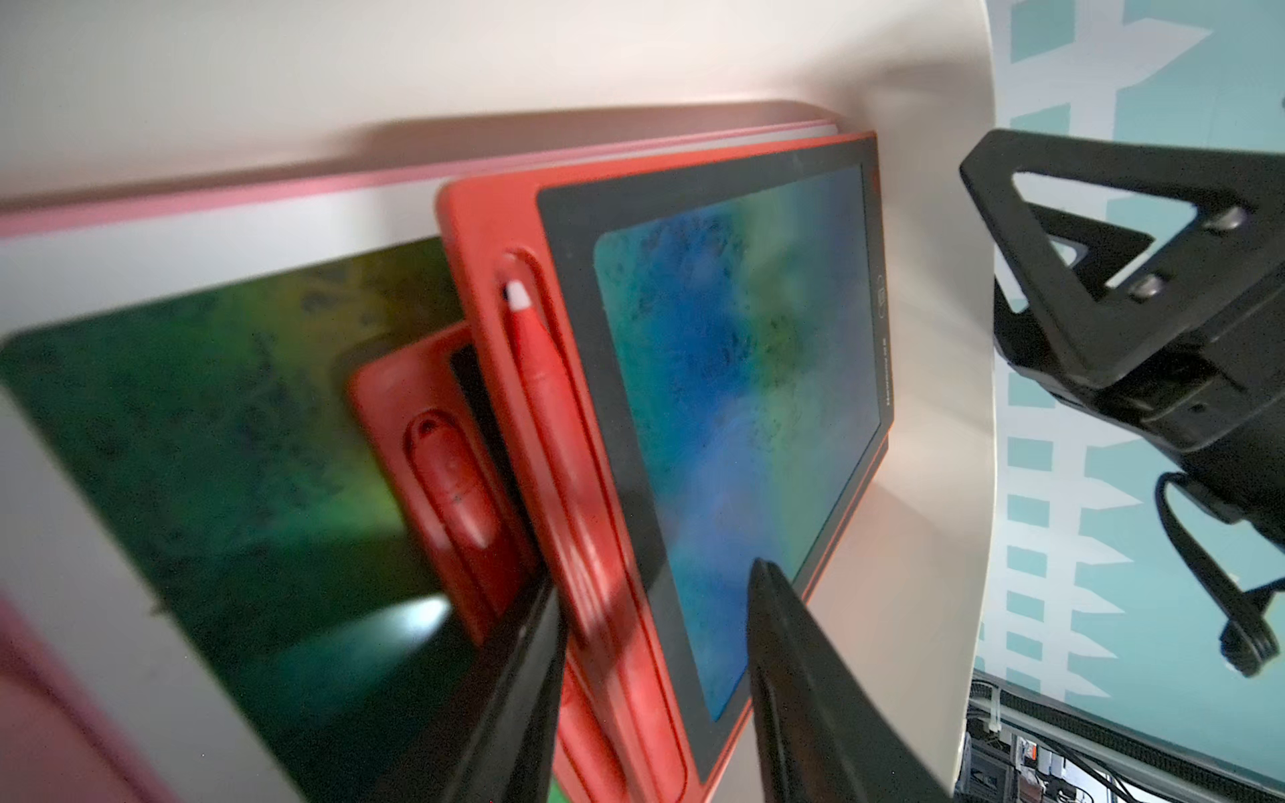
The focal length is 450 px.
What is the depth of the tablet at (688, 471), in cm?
10.5
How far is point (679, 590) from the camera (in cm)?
10.7
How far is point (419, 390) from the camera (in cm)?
7.4
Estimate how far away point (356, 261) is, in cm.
7.2
